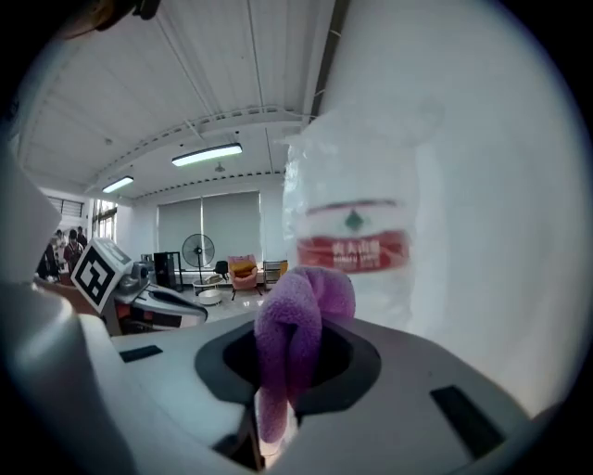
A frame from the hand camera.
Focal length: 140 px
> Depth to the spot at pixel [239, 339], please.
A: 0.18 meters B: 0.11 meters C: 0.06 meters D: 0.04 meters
C
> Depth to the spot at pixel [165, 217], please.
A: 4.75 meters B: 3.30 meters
B
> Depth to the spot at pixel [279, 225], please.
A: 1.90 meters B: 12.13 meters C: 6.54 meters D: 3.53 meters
D
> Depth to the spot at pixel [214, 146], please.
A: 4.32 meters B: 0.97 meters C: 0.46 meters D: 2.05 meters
D
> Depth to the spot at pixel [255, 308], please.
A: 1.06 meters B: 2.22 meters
B
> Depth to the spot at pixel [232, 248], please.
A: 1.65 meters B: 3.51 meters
B
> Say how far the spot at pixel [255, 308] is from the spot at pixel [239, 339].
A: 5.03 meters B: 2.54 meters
B
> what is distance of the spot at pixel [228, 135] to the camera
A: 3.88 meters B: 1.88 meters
B
